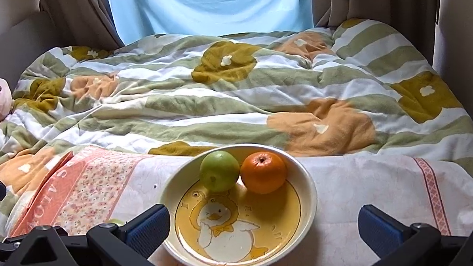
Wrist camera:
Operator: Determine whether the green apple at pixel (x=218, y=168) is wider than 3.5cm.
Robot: Yes
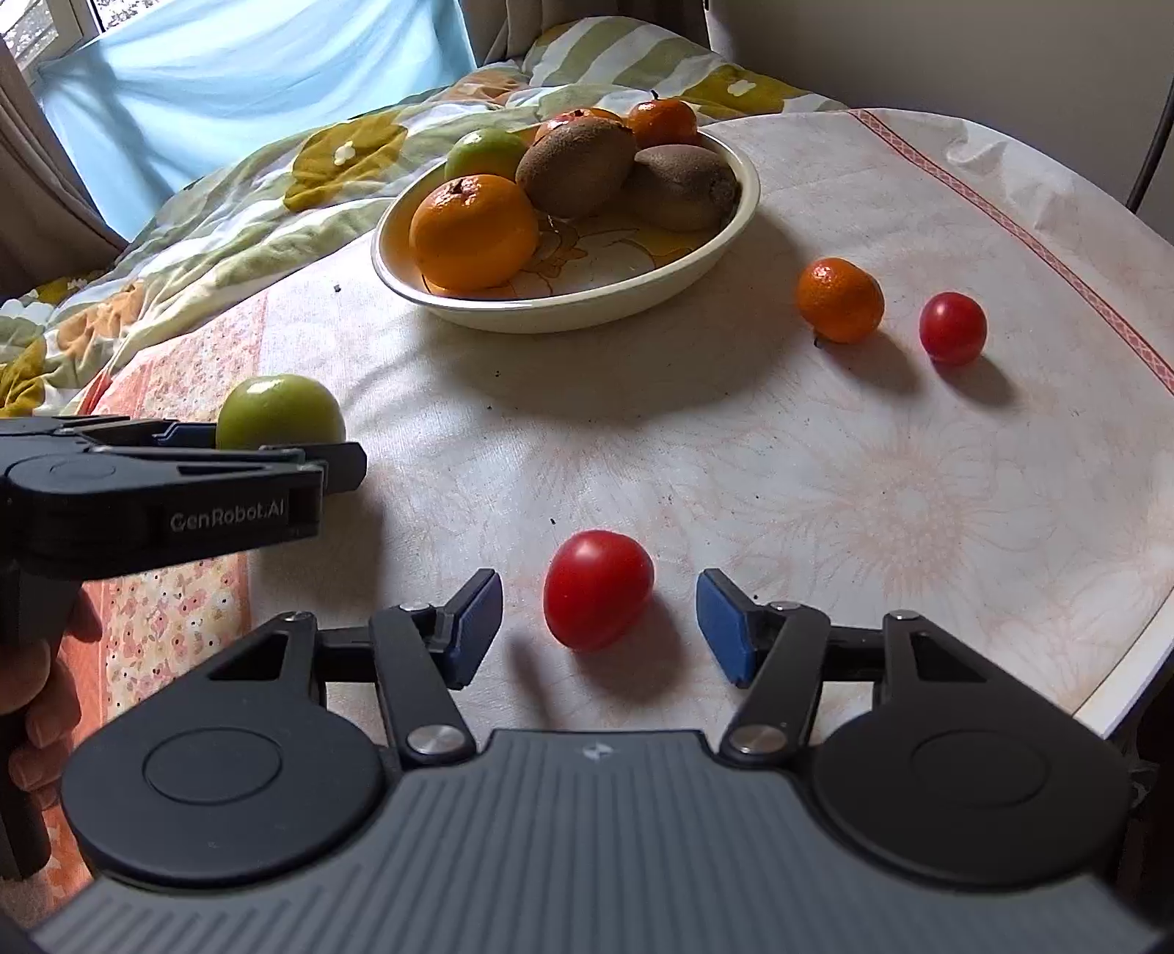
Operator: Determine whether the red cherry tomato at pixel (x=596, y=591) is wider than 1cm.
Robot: Yes
